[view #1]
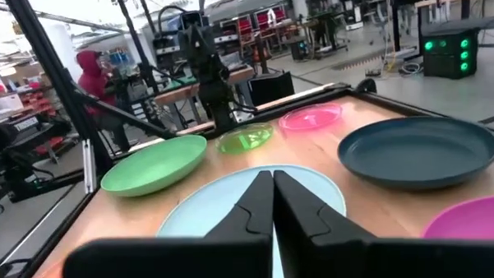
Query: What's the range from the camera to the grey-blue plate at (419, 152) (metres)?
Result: Judging by eye, the grey-blue plate at (419, 152) is 0.407 m from the camera.
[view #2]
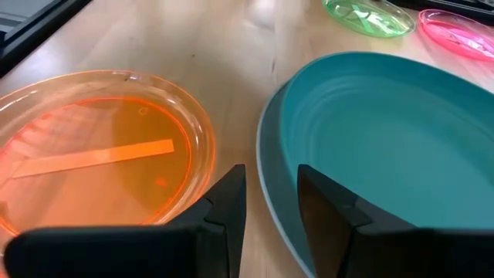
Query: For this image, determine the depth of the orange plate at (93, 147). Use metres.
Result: The orange plate at (93, 147) is at a depth of 0.175 m.
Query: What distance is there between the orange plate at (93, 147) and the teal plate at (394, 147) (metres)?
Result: The orange plate at (93, 147) and the teal plate at (394, 147) are 0.243 m apart.
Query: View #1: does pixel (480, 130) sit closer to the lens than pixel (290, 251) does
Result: Nope
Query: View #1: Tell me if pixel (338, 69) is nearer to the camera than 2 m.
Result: Nope
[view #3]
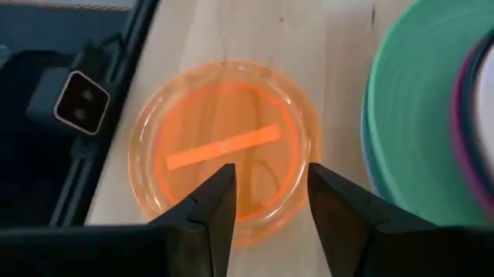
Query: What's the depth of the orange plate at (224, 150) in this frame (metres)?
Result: The scene depth at the orange plate at (224, 150) is 0.207 m.
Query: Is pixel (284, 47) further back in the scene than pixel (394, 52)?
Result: Yep
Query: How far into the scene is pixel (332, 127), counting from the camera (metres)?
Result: The range from the camera to pixel (332, 127) is 0.202 m.
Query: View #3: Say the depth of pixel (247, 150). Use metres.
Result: From where the picture was taken, pixel (247, 150) is about 0.204 m away.
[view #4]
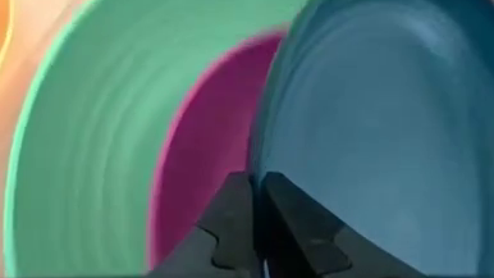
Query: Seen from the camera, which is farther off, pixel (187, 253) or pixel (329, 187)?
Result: Between pixel (187, 253) and pixel (329, 187), the object deeper in the scene is pixel (329, 187).
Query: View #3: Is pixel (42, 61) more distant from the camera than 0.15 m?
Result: Yep
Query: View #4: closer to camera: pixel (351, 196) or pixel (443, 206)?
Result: Depth-wise, of pixel (351, 196) and pixel (443, 206), the nearer is pixel (351, 196).
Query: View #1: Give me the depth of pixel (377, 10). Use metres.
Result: Along the camera's viewing axis, pixel (377, 10) is 4.694 m out.
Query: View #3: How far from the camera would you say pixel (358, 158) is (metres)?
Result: Seen from the camera, pixel (358, 158) lies at a depth of 0.191 m.
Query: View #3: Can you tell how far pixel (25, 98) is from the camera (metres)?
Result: The estimated depth of pixel (25, 98) from the camera is 0.251 m.
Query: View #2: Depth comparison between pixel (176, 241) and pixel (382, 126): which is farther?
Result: Of the pair pixel (176, 241) and pixel (382, 126), the one farther out is pixel (382, 126).
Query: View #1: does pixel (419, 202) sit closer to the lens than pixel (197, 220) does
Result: Yep
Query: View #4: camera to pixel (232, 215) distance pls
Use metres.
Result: The depth of pixel (232, 215) is 0.081 m.
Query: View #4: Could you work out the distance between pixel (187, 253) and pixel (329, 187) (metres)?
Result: The actual distance between pixel (187, 253) and pixel (329, 187) is close to 0.078 m.
